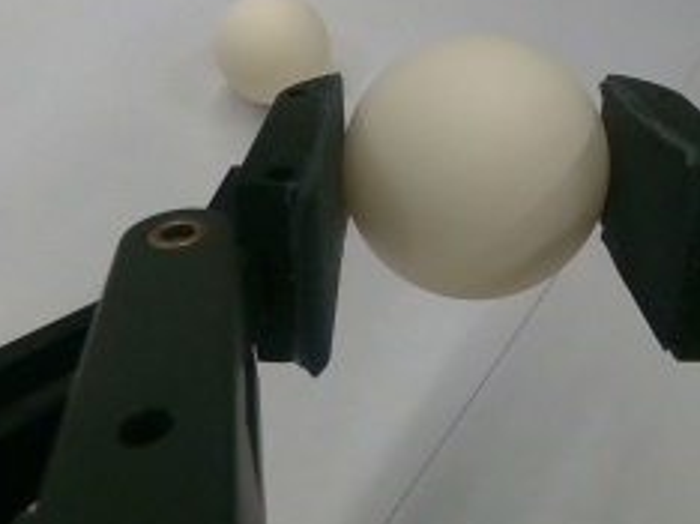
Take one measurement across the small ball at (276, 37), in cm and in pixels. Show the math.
Real span: about 3.8 cm
Edges: (222, 68), (319, 14)
Span in the image = sqrt((319 - 222)^2 + (68 - 14)^2) = 111 px
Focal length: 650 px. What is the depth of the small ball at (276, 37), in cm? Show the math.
Distance from the camera = focal length * real span / span in the image = 650 * 3.8 / 111 = 22.3 cm
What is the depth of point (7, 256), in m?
0.20
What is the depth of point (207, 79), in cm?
24.4
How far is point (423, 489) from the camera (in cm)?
17.8
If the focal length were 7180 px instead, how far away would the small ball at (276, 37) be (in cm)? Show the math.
Distance from the camera = focal length * real span / span in the image = 7180 * 3.8 / 111 = 245.8 cm
